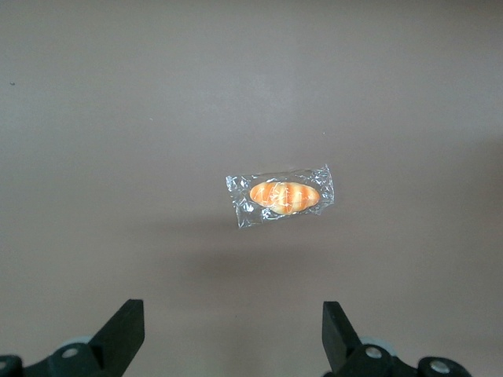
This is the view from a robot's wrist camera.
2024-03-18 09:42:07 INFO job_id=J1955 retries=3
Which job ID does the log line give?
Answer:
The log line gives the job ID J1955.
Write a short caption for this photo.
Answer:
Small wrapped item below a robot gripper
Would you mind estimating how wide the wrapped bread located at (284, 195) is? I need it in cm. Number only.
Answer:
6.3
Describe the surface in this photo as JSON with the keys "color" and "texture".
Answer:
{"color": "greyish beige", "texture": "smooth"}
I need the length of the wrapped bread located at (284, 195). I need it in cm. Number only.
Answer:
13.6
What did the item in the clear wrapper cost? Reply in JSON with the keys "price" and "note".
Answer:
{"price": null, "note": "The price can't be told from the photo."}
